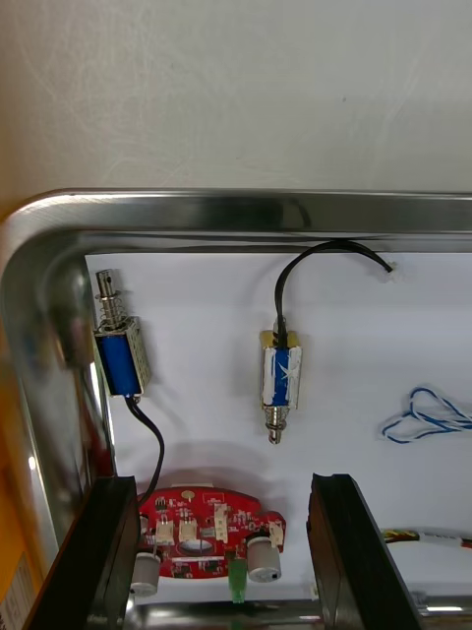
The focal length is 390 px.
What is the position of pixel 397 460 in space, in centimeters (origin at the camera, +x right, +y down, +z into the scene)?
(8.3, 7.5, 18.7)

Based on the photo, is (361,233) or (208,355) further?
(208,355)

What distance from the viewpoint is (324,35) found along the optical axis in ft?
0.40

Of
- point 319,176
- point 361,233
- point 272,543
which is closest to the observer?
point 361,233

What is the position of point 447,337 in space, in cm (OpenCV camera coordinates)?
(9.3, 1.3, 16.2)

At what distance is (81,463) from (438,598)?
0.23 meters

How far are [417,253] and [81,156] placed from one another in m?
0.13

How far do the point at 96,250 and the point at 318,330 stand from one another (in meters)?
0.09

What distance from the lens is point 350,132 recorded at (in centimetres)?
13.3

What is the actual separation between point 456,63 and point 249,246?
3.58 inches

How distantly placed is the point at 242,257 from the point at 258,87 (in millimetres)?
58

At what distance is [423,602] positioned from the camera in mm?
225

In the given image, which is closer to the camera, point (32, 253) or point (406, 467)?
point (32, 253)

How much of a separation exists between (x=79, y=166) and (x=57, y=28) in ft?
0.14

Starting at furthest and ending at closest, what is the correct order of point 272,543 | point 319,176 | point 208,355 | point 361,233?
point 272,543
point 208,355
point 319,176
point 361,233

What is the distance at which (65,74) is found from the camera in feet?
0.41

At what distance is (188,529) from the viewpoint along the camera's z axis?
182mm

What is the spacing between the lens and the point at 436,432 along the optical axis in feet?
0.59

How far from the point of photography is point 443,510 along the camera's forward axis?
0.659 ft

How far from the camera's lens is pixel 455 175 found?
140 mm

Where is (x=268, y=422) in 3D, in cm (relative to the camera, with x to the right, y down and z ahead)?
(1.8, 5.1, 16.9)

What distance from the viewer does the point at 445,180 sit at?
14.0cm

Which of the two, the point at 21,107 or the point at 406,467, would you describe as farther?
the point at 406,467
